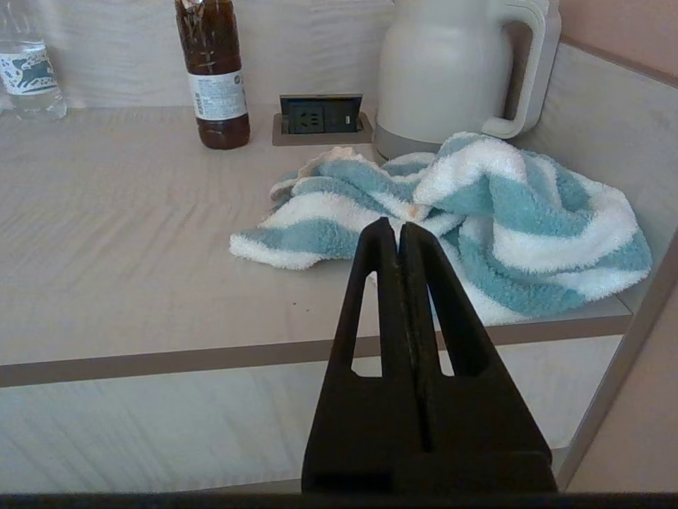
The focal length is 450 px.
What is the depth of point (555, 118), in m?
0.420
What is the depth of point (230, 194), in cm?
47.8
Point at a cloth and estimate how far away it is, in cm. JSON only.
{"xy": [468, 211], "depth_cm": 32.2}
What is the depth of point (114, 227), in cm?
42.0
